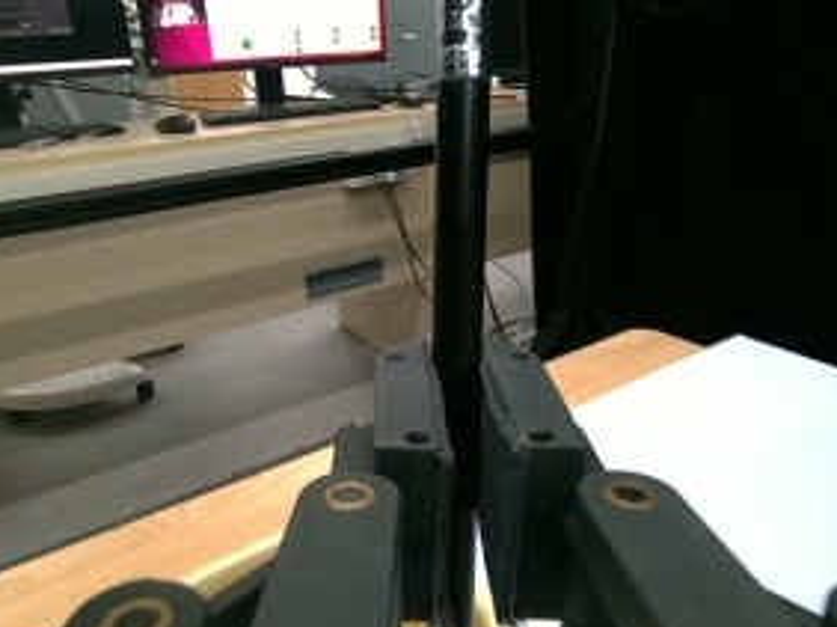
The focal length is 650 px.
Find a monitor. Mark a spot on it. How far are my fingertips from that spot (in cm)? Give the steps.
Where the fingertips would meet: pixel (442, 399), depth: about 11.4 cm
Monitor: pixel (203, 37), depth: about 156.5 cm
Ahead = object depth - fingertip depth = 156.5 - 11.4 = 145.1 cm
Right of the fingertips: about -45.9 cm
Down from the fingertips: about -78.7 cm
Straight-line distance = sqrt(ahead^2 + right^2 + down^2) = sqrt(145.1^2 + (-45.9)^2 + (-78.7)^2) = 171.3 cm
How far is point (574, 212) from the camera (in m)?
1.444
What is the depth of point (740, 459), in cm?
41.6
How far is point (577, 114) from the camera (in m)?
1.355
